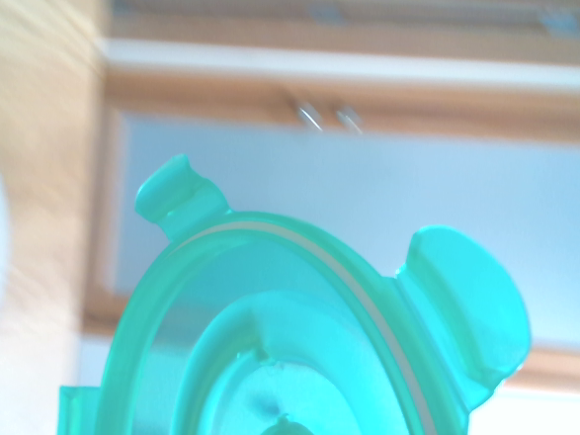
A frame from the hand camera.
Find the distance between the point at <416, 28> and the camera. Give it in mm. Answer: 958 millimetres.
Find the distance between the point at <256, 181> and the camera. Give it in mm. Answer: 1168 millimetres.
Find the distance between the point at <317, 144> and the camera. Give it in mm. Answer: 1135 millimetres.
